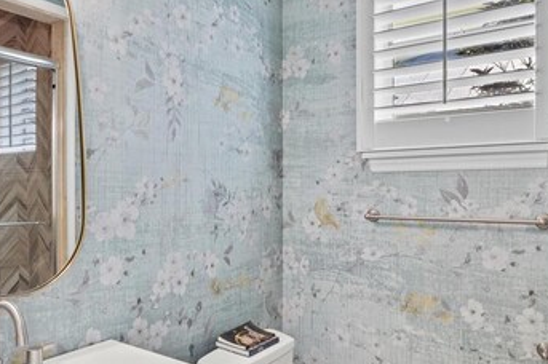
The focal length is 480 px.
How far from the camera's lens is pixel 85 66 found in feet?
4.42

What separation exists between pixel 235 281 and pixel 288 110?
81 cm

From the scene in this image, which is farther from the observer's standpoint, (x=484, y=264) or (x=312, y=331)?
(x=312, y=331)

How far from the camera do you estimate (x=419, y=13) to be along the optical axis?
184 centimetres

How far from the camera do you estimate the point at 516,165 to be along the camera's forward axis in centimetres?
169

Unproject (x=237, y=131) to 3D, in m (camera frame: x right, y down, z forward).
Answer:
(-0.15, -0.20, 1.94)

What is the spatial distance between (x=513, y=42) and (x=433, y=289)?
901 mm

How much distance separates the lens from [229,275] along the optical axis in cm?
188

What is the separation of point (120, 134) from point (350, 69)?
3.36 ft

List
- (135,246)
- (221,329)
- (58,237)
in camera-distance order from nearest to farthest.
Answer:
(58,237) → (135,246) → (221,329)

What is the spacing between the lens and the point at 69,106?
4.23 ft

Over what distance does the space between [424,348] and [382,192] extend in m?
0.61

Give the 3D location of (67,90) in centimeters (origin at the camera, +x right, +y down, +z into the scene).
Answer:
(-57, -25, 129)

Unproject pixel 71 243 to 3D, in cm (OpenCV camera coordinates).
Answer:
(-56, 17, 128)

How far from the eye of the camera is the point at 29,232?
1190mm

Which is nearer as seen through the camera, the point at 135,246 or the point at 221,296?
the point at 135,246

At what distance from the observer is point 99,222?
1380 millimetres

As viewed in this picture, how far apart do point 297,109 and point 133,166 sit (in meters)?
0.92

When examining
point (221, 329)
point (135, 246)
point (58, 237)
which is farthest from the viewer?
point (221, 329)

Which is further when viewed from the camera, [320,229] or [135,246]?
[320,229]

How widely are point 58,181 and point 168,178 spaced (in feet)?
1.38

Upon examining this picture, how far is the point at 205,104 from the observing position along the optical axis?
1.78 metres

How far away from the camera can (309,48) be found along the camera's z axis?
215 cm
